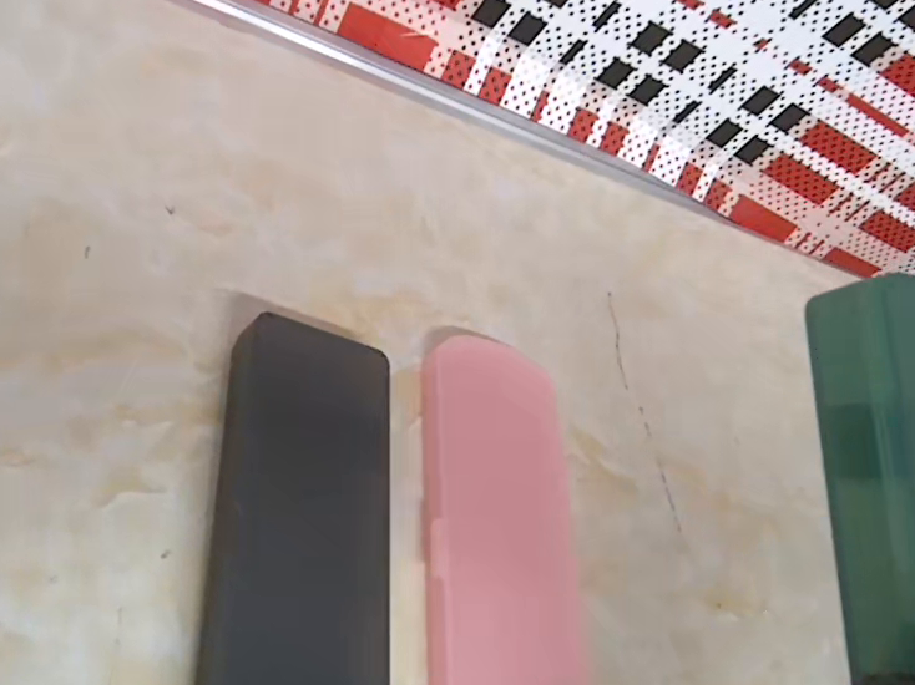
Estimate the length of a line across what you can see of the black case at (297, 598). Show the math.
Actual size ≈ 7.1 cm
Edge pixels: (205, 594), (387, 603)
Size in pixels = √((387 − 205)² + (603 − 594)²) = 182 px
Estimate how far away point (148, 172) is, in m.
0.39
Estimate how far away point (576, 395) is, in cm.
46.8
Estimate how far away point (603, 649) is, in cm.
39.6
